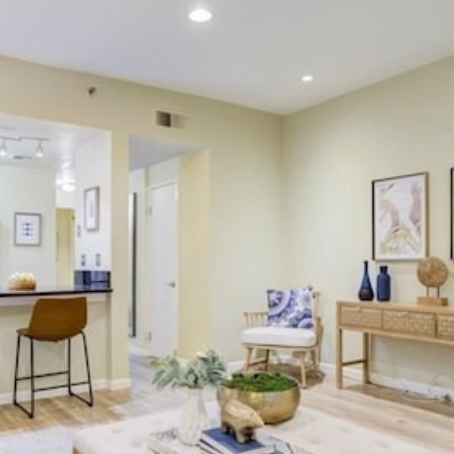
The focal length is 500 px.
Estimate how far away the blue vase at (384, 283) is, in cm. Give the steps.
Edges: (383, 265), (383, 301)
Real size: about 32.2 cm
Size in pixels = 301 - 265 = 36 px
Depth = focal length * real size / size in pixels = 500 * 32.2 / 36 = 447.2 cm
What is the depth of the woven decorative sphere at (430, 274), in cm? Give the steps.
Edges: (416, 271), (449, 271)
Real size: about 26.6 cm
Size in pixels = 449 - 416 = 33 px
Depth = focal length * real size / size in pixels = 500 * 26.6 / 33 = 403.0 cm
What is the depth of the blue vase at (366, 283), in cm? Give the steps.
Edges: (365, 260), (365, 301)
Real size: about 36.6 cm
Size in pixels = 301 - 260 = 41 px
Depth = focal length * real size / size in pixels = 500 * 36.6 / 41 = 446.3 cm
